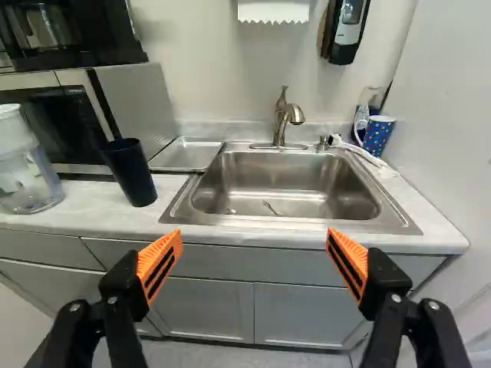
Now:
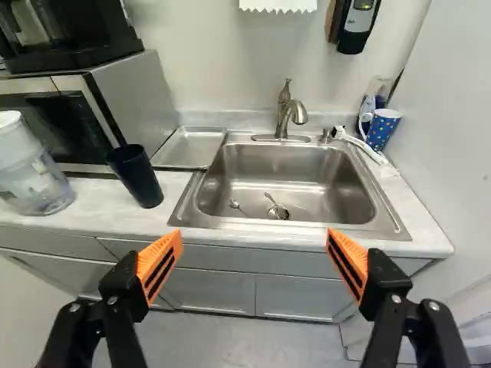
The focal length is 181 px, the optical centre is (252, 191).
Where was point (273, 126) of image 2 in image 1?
[270, 136]
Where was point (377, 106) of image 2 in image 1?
[370, 114]
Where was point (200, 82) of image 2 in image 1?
[201, 95]
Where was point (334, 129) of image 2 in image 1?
[330, 137]
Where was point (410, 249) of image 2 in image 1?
[422, 243]
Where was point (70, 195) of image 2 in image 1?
[59, 194]
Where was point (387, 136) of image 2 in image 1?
[384, 140]
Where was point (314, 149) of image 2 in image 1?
[312, 156]
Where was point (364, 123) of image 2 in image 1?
[359, 131]
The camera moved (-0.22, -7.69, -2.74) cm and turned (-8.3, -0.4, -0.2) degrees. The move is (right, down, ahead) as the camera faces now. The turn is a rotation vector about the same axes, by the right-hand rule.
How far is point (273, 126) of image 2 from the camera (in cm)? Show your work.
Same point in image 1: (270, 136)
Lens distortion: small
With the camera's turn undone = (270, 136) rotated by (8.3, 0.4, 0.2) degrees = (273, 106)
Shift in y = 106 - 126 = -20 px
Pixels from centre = 106 - 191 = -85 px
Depth = (focal length * move down - pixels from centre * move ahead) / shift = (181 * (-7.69) - (-85) * (-2.74)) / (-20) = (-1391.89 - 232.9) / (-20) = -1624.79 / (-20) = 81.2 cm
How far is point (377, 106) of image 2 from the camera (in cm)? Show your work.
Same point in image 1: (370, 114)
Lens distortion: small
With the camera's turn undone = (370, 114) rotated by (8.3, 0.4, 0.2) degrees = (381, 81)
Shift in y = 81 - 106 = -25 px
Pixels from centre = 81 - 191 = -110 px
Depth = (focal length * move down - pixels from centre * move ahead) / shift = (181 * (-7.69) - (-110) * (-2.74)) / (-25) = (-1391.89 - 301.4) / (-25) = -1693.29 / (-25) = 67.7 cm
